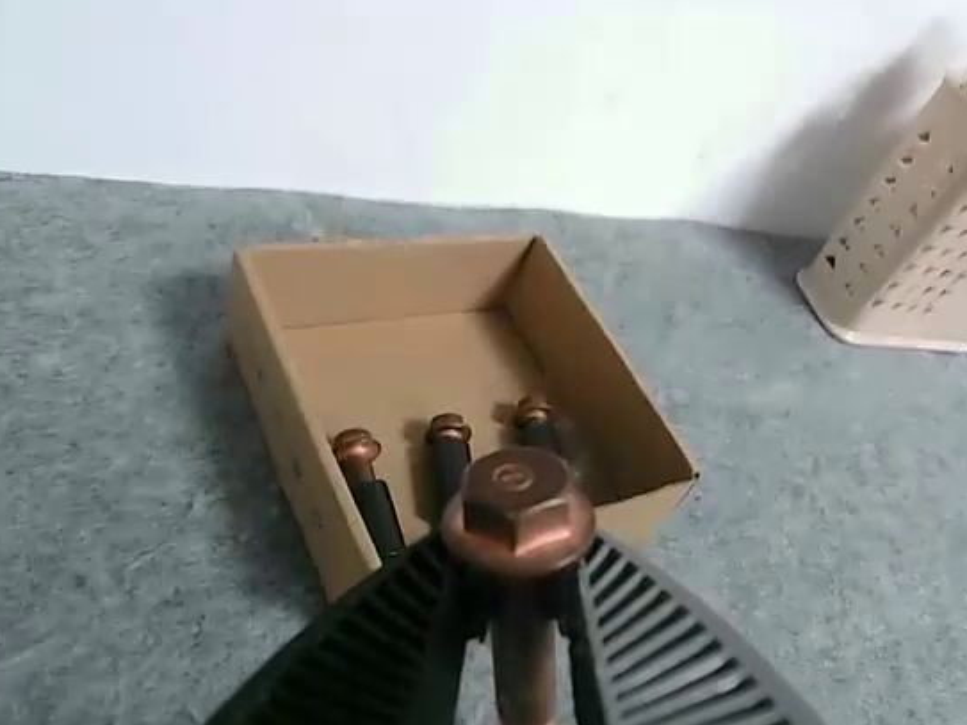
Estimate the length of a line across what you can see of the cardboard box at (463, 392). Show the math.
Physical span ≈ 16.0 cm
Endpoints: (264, 428), (625, 363)
Span in pixels = √((625 − 264)² + (428 − 363)²) = 367 px
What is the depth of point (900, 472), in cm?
48.0
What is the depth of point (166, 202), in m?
0.396
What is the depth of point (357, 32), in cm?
38.1
